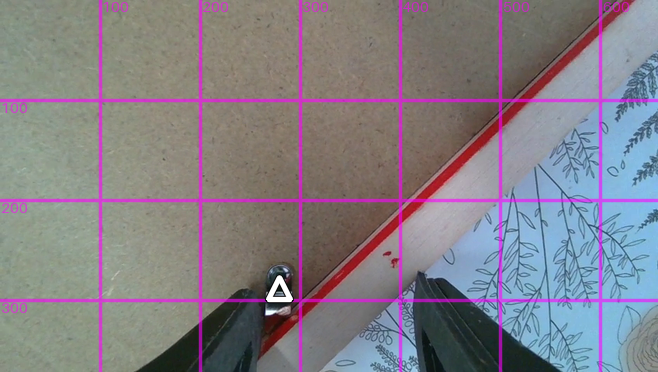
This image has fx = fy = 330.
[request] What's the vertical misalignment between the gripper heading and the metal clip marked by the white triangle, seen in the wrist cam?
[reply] Up by 2mm.
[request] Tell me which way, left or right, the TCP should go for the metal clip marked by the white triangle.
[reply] Left.
